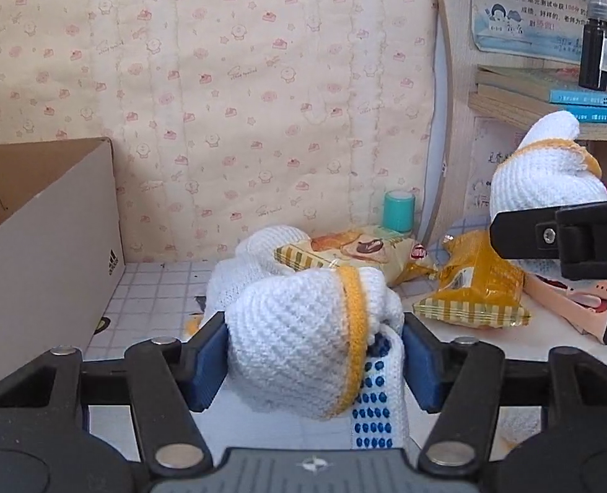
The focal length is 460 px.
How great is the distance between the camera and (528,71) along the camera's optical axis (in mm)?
318

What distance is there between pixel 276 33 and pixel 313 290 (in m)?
0.266

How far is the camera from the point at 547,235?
120 mm

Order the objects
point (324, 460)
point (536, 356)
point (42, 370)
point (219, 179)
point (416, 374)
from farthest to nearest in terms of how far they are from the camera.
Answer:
point (219, 179), point (536, 356), point (416, 374), point (42, 370), point (324, 460)

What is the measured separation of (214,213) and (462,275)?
0.208 metres

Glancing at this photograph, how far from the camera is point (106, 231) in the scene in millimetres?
334

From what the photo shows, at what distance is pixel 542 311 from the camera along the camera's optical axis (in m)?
0.319

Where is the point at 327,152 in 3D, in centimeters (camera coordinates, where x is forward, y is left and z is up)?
(37.5, -2.0, 7.7)

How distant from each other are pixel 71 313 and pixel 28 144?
0.522 ft

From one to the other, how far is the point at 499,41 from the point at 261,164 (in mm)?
223

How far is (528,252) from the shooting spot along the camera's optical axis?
12.8 centimetres

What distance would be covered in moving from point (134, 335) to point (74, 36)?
0.231 metres

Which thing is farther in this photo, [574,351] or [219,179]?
[219,179]

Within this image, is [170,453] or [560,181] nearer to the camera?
[170,453]

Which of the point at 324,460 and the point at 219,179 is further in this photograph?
the point at 219,179

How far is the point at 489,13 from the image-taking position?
0.314 meters

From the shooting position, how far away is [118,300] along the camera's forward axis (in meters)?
0.342

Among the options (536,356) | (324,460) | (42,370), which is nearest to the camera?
(324,460)

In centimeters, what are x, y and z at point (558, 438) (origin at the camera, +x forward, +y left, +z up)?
(6.0, -3.9, -3.1)

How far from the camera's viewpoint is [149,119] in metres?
0.340

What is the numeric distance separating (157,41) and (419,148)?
0.234 metres

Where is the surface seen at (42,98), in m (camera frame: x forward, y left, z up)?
(0.317, 0.213, 0.115)

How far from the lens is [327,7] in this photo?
31.7 centimetres
